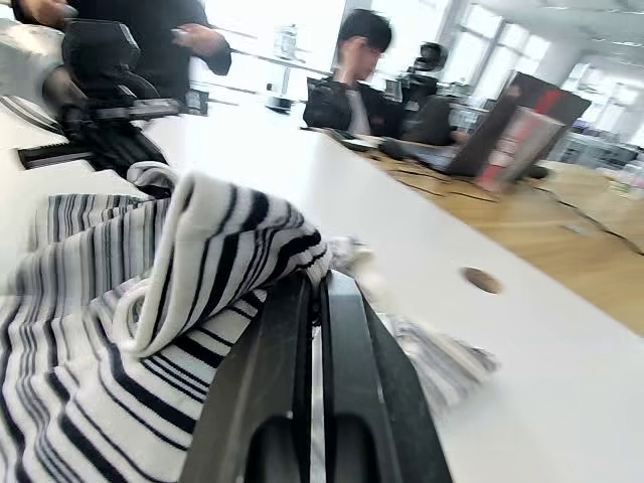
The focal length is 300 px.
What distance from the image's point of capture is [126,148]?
0.27 metres

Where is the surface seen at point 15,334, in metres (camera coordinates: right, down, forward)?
(-0.182, 0.045, 0.179)

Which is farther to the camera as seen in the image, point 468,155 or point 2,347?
point 468,155

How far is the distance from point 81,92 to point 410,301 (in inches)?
13.57

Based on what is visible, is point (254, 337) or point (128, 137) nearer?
point (254, 337)

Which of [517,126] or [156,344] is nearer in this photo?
[156,344]

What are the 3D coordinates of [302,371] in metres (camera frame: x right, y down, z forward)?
(-0.004, 0.022, 0.060)

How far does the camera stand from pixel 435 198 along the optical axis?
59.9cm

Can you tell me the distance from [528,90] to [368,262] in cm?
59.9

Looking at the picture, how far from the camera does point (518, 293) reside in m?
0.36

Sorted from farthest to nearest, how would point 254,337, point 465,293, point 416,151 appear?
1. point 416,151
2. point 465,293
3. point 254,337

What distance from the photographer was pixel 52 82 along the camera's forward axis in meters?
0.26

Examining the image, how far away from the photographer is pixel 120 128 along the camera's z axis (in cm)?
27.3

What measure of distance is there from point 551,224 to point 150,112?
705 mm

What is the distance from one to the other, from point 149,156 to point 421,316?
0.29 m

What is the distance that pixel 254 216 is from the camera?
0.240 ft

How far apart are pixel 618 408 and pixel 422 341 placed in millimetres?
170

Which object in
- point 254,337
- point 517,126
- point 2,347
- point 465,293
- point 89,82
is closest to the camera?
point 254,337

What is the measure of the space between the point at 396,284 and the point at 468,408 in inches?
5.30

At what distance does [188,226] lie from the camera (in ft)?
0.22

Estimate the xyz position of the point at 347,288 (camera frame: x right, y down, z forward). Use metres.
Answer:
(0.007, 0.008, 0.079)

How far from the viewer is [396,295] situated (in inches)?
11.92

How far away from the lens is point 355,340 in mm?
65
